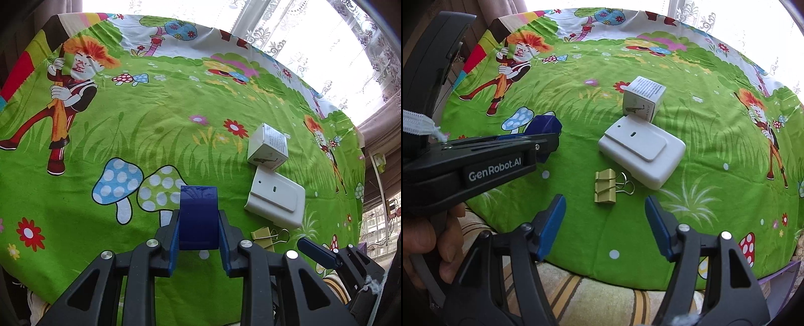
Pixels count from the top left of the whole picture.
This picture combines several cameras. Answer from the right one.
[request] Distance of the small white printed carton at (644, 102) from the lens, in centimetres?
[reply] About 16 centimetres.
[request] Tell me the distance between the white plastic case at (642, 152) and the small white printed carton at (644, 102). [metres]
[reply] About 0.06 metres.
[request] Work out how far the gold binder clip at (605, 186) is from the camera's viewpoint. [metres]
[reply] About 0.15 metres.
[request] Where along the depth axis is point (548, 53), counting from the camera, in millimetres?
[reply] About 294 millimetres.
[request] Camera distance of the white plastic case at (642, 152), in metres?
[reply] About 0.15 metres.
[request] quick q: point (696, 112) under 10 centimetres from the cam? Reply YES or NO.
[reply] NO.
